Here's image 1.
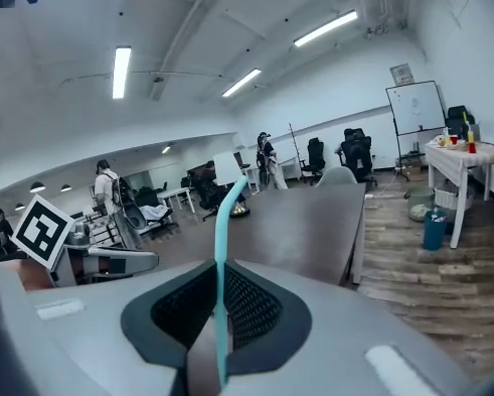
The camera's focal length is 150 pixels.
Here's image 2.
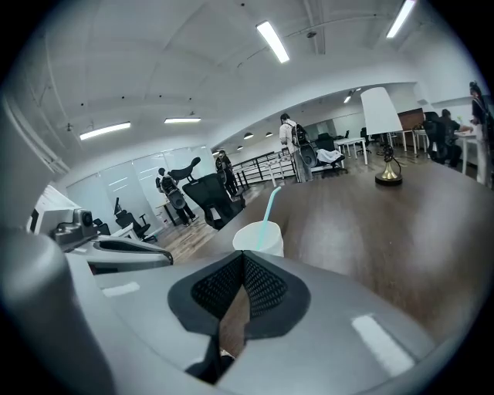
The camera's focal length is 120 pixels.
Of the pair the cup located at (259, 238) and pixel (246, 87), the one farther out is pixel (246, 87).
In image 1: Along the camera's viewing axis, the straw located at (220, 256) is 0.10 m out.
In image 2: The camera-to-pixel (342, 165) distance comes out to 2.58 m.
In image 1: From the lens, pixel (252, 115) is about 4.43 m away.
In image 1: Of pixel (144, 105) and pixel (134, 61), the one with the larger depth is pixel (144, 105).
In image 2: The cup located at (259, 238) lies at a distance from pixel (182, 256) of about 2.03 m.
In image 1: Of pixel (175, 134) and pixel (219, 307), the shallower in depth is pixel (219, 307).
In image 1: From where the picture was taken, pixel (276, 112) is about 3.94 m away.
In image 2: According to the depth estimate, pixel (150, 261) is 0.08 m from the camera.
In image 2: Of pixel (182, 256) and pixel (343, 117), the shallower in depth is pixel (182, 256).
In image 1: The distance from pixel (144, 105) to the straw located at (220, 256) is 4.41 m.
